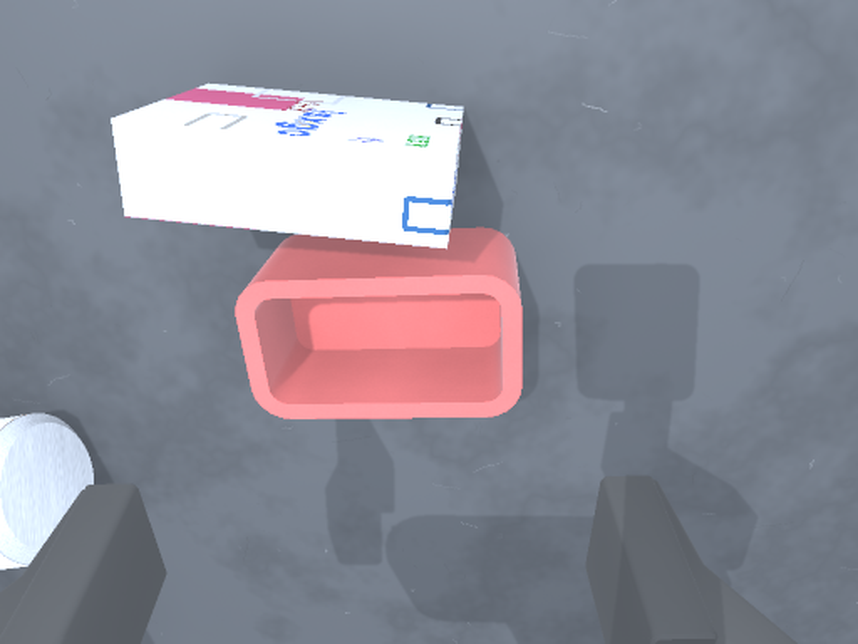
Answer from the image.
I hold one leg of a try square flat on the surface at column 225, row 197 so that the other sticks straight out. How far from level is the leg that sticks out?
Around 90 deg.
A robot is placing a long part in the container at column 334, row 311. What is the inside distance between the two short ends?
Around 6.9 centimetres.
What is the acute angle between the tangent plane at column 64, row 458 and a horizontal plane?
Around 90 deg.
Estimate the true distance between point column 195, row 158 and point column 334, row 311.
Around 8.4 centimetres.
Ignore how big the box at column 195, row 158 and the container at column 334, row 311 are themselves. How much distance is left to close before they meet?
Around 1.5 centimetres.
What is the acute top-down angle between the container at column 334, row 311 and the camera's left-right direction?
Around 4 deg.
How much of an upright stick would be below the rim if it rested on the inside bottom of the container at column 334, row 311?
Around 3.3 centimetres.
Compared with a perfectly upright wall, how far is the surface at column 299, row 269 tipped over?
Around 0 deg.
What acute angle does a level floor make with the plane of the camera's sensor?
Around 27 deg.
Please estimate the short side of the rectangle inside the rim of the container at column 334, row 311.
Around 3.5 centimetres.
